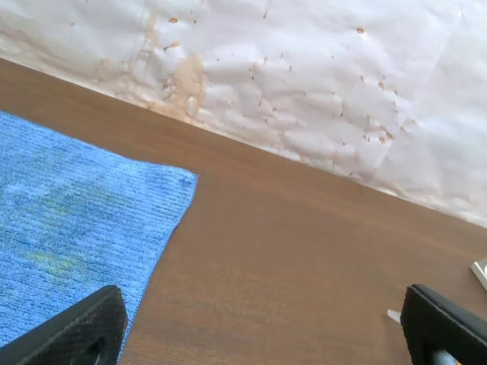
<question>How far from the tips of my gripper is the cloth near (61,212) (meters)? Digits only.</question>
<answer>0.295</answer>
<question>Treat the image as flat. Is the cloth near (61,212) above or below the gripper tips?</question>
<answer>above</answer>
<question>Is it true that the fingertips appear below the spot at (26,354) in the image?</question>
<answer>no</answer>
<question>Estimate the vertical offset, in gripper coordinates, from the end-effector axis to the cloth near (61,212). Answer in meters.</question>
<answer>down 0.095</answer>
